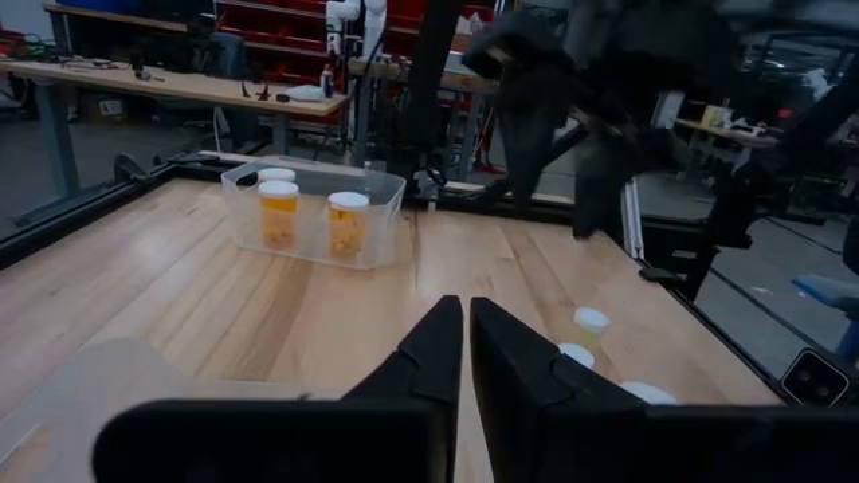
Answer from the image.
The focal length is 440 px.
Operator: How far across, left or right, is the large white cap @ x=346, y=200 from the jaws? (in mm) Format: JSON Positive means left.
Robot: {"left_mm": 112}
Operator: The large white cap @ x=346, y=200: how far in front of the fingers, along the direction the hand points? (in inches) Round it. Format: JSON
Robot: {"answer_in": 16}
